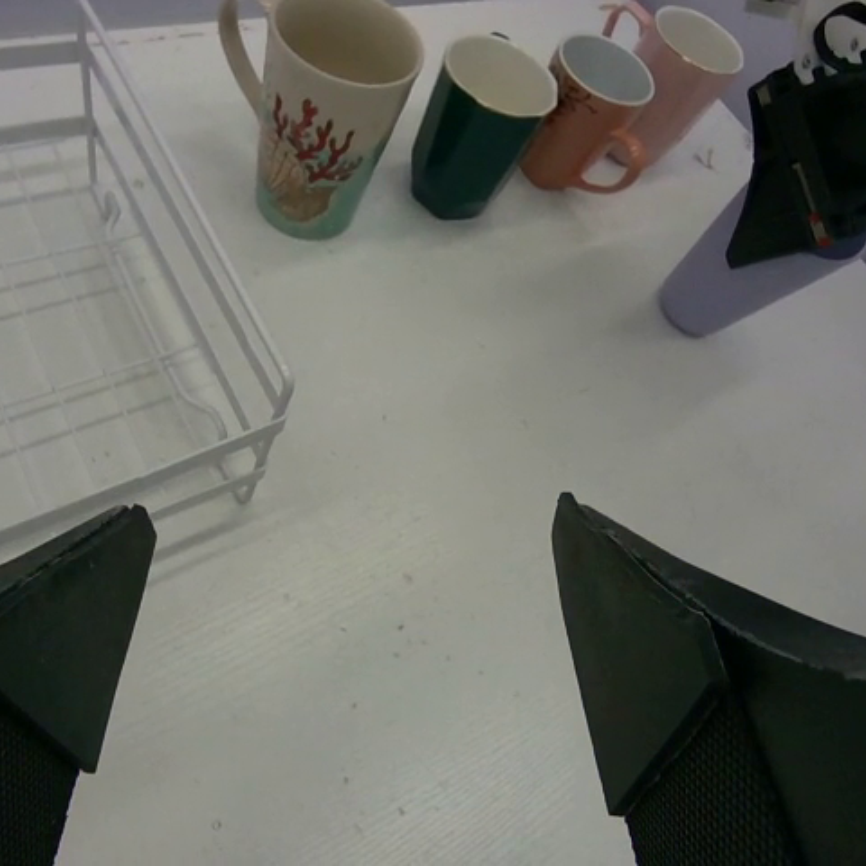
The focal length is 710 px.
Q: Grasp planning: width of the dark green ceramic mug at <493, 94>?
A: Roughly 2.9 in.
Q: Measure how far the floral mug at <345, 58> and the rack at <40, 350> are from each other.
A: Roughly 10.4 in.
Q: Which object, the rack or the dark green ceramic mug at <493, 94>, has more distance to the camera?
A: The dark green ceramic mug.
